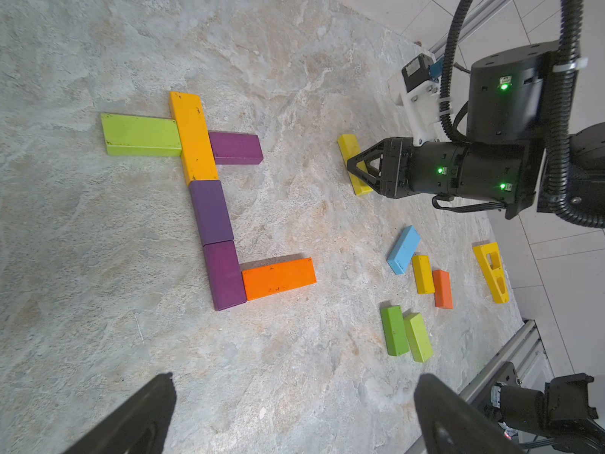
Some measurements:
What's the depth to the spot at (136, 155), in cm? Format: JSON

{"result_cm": 23}

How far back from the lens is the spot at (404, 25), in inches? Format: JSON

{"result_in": 25}

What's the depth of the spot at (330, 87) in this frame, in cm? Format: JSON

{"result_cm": 42}

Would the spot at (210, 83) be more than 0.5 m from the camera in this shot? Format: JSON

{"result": false}

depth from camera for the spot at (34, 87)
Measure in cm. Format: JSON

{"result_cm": 20}

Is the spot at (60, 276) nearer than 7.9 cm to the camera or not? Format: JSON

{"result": false}

